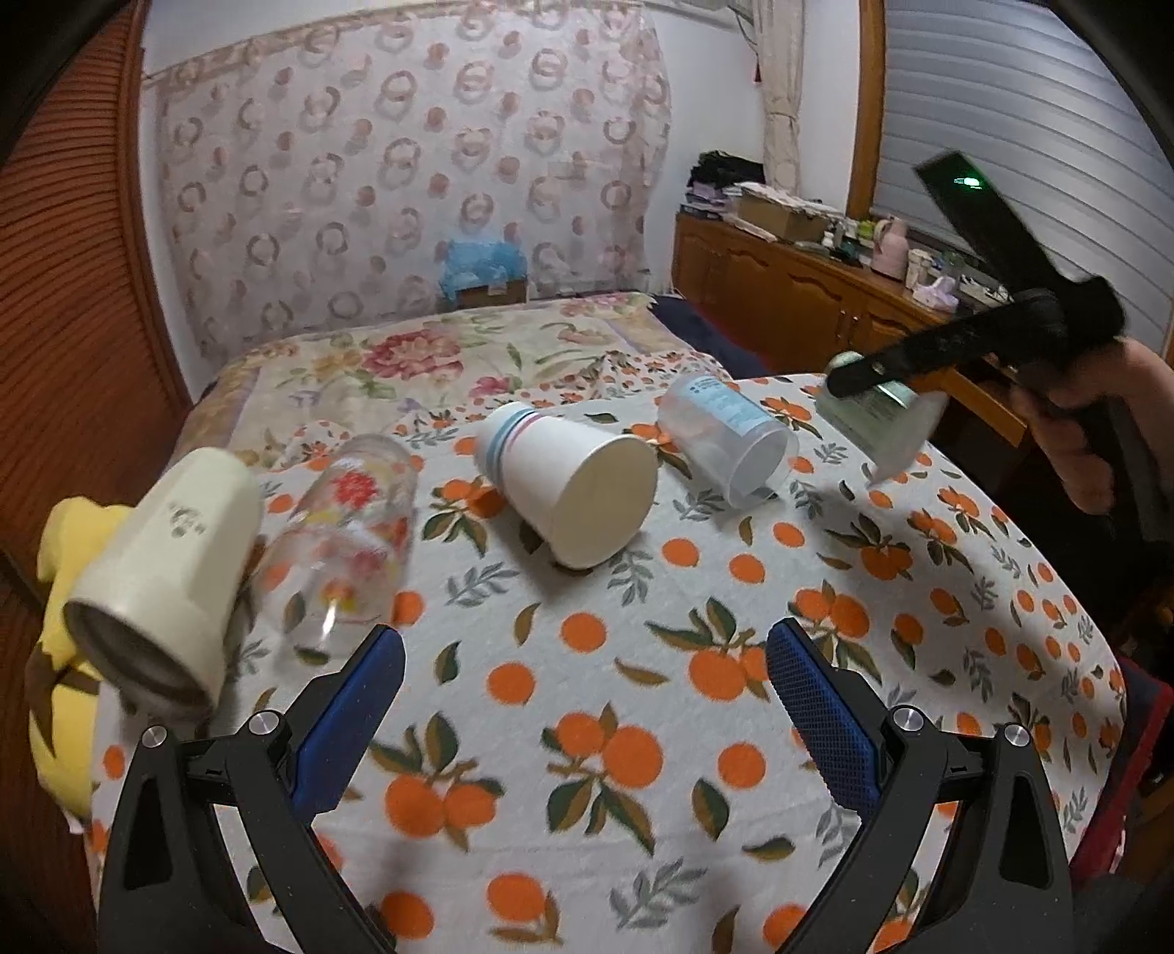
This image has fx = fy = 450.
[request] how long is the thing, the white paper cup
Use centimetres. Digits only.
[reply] 9.7
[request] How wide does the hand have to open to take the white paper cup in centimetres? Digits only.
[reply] 5.8
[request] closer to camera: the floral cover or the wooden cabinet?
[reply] floral cover
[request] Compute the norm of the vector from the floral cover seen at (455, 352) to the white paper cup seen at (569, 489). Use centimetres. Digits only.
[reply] 99.2
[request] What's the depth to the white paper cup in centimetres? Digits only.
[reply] 19.2
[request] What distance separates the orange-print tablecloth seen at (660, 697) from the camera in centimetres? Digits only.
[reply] 18.0
